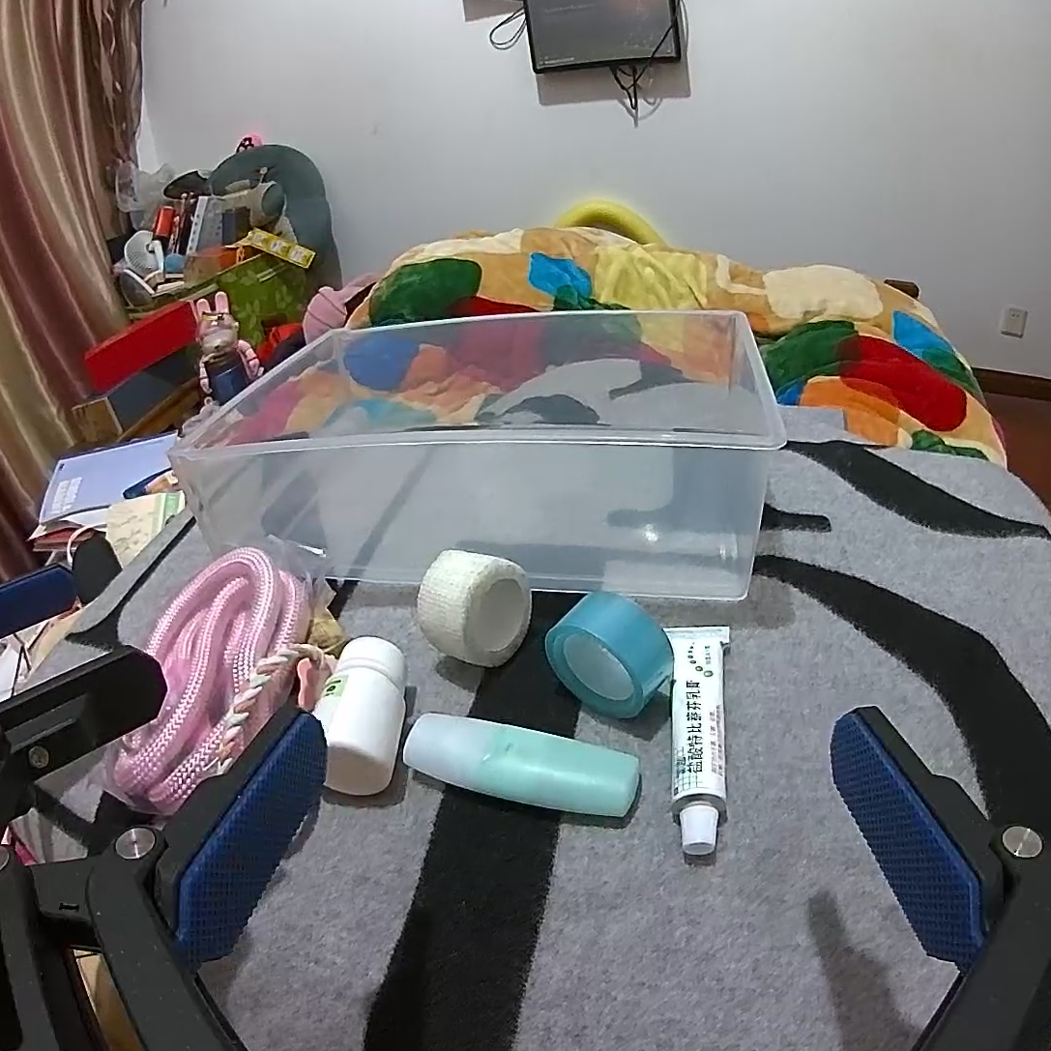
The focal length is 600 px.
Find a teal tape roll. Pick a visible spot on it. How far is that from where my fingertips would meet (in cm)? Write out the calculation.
Where the fingertips would meet: at (580, 711), depth: about 12.9 cm
Teal tape roll: at (604, 650), depth: about 17.4 cm
Forward = object depth - fingertip depth = 17.4 - 12.9 = 4.5 cm
Right of the fingertips: about 0.7 cm
Down from the fingertips: about -0.6 cm
Straight-line distance = sqrt(forward^2 + right^2 + down^2) = sqrt(4.5^2 + 0.7^2 + (-0.6)^2) = 4.6 cm
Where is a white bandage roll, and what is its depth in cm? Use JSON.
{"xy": [476, 605], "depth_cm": 19.3}
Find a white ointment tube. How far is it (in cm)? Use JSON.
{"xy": [695, 736], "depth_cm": 16.6}
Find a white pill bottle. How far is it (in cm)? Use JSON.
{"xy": [361, 713], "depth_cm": 16.6}
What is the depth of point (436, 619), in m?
0.196
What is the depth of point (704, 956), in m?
0.123
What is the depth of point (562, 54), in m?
1.160
